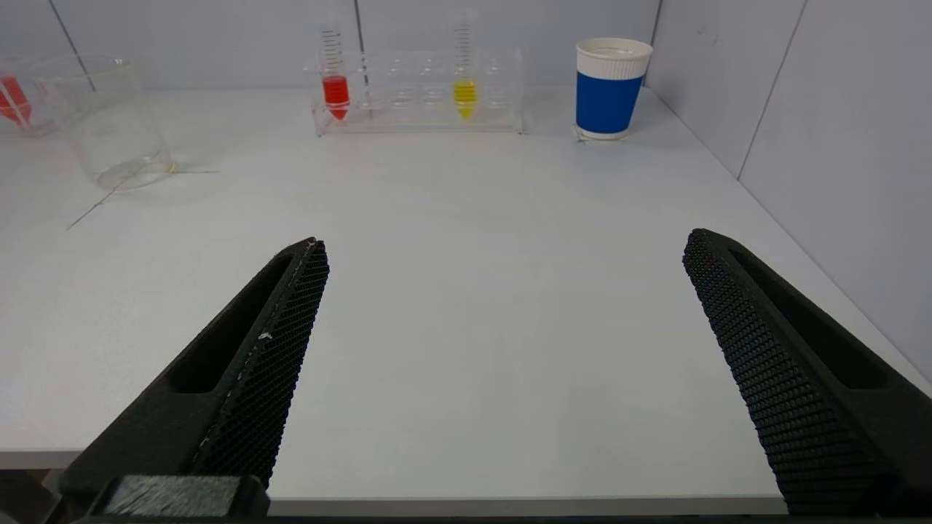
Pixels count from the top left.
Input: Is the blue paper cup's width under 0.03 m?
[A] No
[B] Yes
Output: [A] No
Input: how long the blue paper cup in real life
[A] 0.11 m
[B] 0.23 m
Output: [A] 0.11 m
